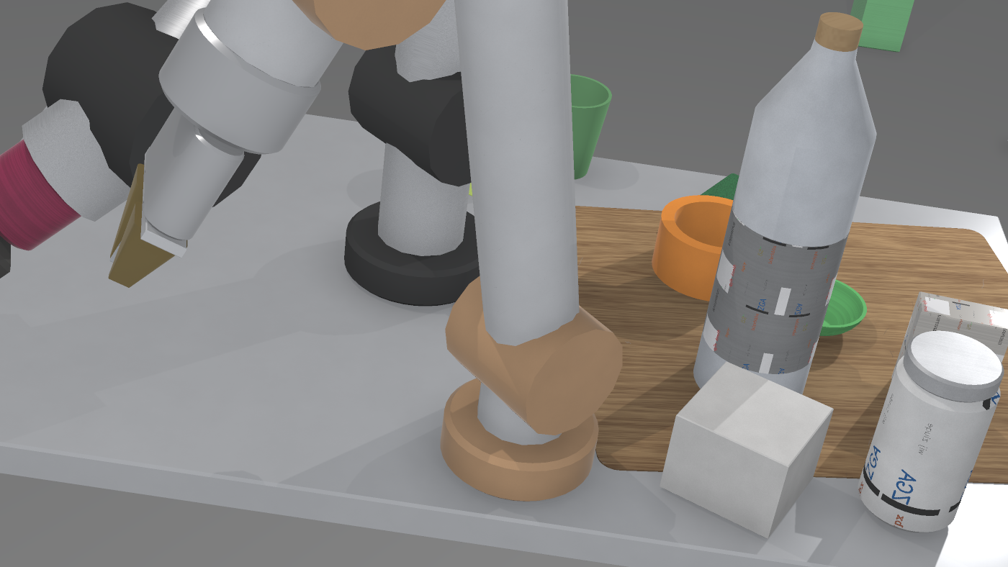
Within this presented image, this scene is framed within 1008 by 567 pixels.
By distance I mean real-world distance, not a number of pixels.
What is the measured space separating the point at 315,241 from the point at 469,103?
1.441ft

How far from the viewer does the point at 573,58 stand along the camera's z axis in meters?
3.946

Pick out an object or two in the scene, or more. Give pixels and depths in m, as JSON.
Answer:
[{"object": "jar", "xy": [930, 431], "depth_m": 1.043}]

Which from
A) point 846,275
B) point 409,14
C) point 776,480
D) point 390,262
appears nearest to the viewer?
point 409,14

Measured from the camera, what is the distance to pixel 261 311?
4.028 ft

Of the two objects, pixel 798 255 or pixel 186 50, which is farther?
pixel 798 255

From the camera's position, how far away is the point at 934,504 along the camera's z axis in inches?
42.36

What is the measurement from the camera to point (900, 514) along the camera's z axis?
1085mm

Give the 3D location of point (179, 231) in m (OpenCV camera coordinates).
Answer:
(-0.159, -0.026, 0.757)

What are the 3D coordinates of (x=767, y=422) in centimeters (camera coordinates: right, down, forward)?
(18.4, 9.7, 107.4)

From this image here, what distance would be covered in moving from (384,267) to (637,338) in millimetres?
214

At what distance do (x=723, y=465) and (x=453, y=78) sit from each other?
1.171 feet

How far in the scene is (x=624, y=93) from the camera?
150.12 inches

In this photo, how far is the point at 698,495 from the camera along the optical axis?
3.571 ft

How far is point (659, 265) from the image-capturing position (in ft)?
4.387

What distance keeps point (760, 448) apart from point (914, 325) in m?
0.223

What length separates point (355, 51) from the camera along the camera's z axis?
150.57 inches

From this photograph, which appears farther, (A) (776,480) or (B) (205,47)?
(A) (776,480)
